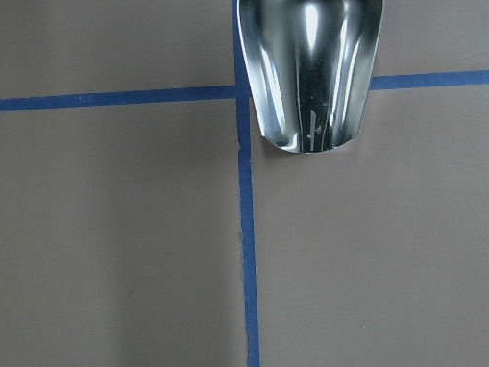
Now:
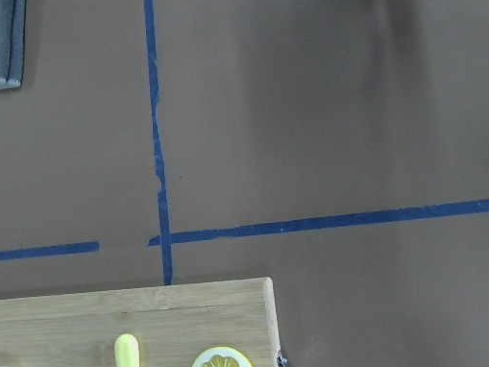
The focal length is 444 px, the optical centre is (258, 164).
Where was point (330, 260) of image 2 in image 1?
out of view
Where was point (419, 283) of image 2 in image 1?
[18, 176]
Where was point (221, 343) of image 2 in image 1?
out of view
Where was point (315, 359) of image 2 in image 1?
out of view
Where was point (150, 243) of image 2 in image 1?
out of view
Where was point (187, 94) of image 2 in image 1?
out of view
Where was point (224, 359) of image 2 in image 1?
out of view
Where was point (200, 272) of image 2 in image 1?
out of view
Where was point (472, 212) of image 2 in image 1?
[74, 106]
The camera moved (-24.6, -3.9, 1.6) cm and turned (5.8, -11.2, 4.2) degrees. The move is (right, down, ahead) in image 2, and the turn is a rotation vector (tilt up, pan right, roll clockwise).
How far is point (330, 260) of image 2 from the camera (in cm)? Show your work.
Same point in image 1: out of view, so can't triangulate
Depth by eye ≈ 38.1 cm
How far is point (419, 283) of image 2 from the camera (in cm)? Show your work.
Same point in image 1: (18, 176)
Lens distortion: small
Without the rotation = (18, 176) rotated by (-5.8, 11.2, -4.2) degrees = (122, 232)
Parallax in x = 122 − 419 = -297 px
Pixels from centre = 122 − 258 = -136 px
Depth = (focal length × move right − pixels from centre × move ahead) / parallax = (444 × (-24.6) − (-136) × 1.6) / (-297) = (-10922.4 − (-217.6)) / (-297) = -10704.8 / (-297) = 36.0 cm
